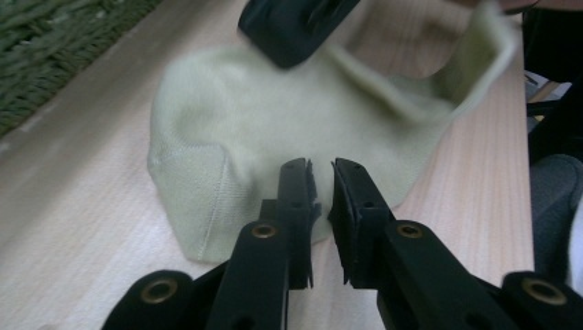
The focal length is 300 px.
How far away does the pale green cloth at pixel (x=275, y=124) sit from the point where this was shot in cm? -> 11.6
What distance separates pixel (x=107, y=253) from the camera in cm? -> 9.1
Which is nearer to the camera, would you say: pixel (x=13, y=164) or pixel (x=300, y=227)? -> pixel (x=300, y=227)
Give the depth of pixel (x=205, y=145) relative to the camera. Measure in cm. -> 10.0
